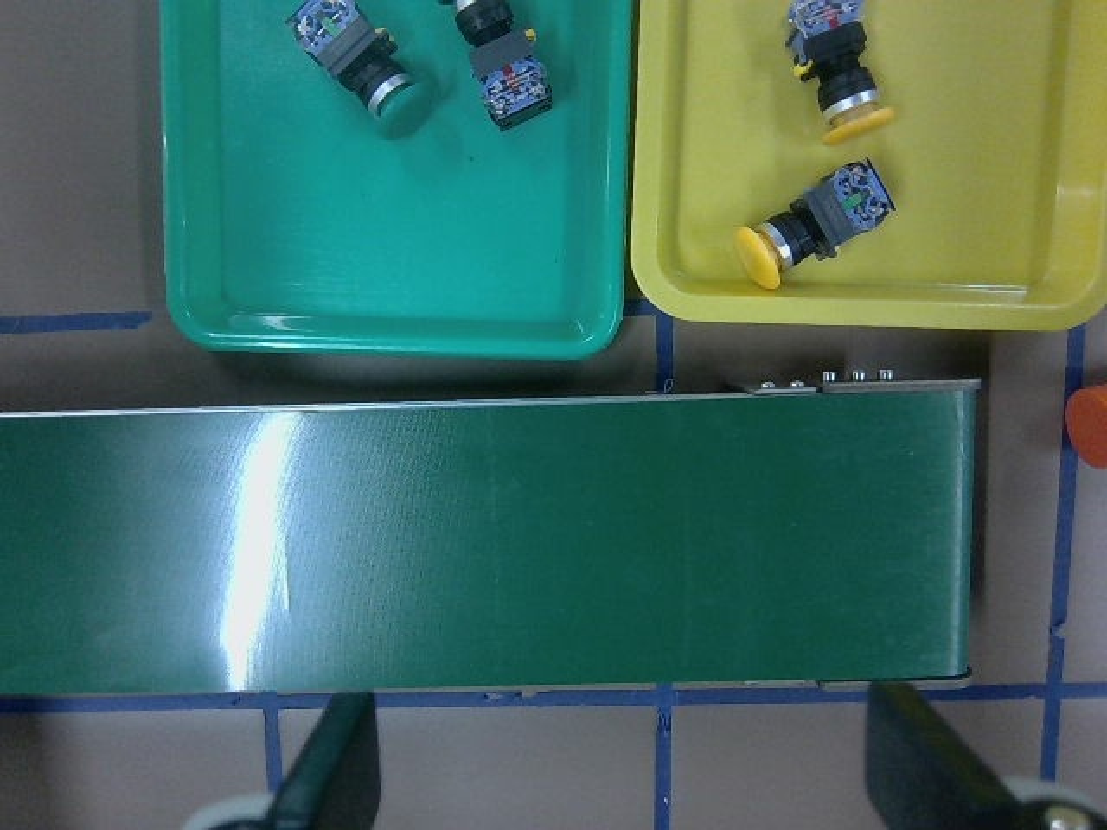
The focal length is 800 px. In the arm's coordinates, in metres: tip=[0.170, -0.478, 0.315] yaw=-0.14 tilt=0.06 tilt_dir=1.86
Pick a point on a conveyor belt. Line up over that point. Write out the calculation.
Conveyor belt: pixel (485, 554)
Where the gripper would land: (594, 500)
Error right in the picture ~ -0.057 m
Error up in the picture ~ -0.026 m
Picture right, in the arm's axes = (cos(yaw), sin(yaw)) = (cos(-0.14), sin(-0.14)) = (0.990, -0.140)
Picture up, in the arm's axes = (-sin(yaw), cos(yaw)) = (0.140, 0.990)
Move = error right * picture right + error up * picture up = -0.057 * (0.990, -0.140) + (-0.026) * (0.140, 0.990) = (-0.060, -0.018) m
Goal = tip + move = (0.170, -0.478) + (-0.060, -0.018) = (0.110, -0.496) m
Distance to move = sqrt((-0.060)**2 + (-0.018)**2) = 0.063 m
Already lined up (within 0.02 m)? 0.063 >= 0.02, so no
